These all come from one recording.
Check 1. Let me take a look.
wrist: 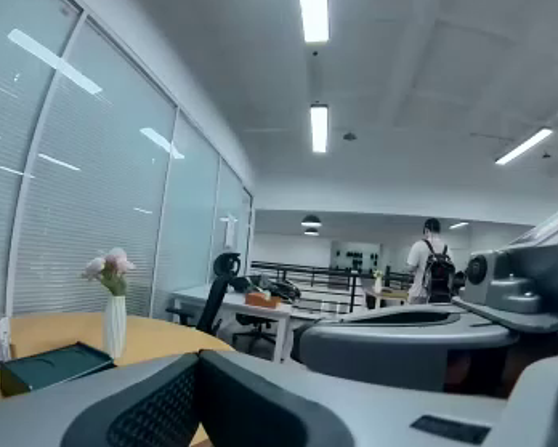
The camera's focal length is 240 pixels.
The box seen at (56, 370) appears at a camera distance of 1 ft.
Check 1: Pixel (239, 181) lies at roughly 13 ft from the camera.
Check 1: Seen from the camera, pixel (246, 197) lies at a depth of 14 ft.
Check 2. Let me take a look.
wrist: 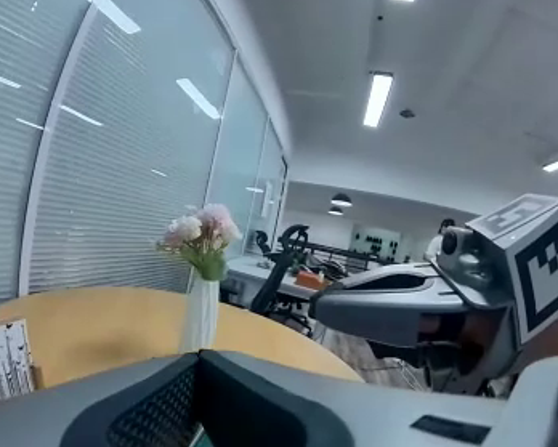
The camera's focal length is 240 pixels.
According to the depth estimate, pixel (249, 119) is 7 ft from the camera.
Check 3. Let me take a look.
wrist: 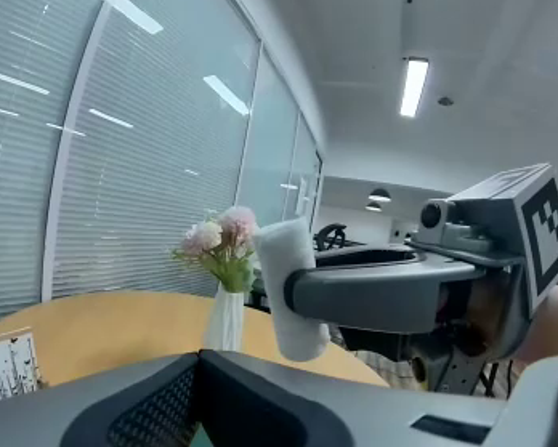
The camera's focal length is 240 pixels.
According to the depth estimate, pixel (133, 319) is 2 ft from the camera.
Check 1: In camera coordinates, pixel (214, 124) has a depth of 9 ft.
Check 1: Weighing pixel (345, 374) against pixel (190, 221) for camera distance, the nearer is pixel (345, 374).
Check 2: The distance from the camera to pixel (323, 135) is 15 ft.
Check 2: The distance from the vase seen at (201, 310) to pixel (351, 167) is 16 ft.
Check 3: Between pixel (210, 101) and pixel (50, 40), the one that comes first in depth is pixel (50, 40).
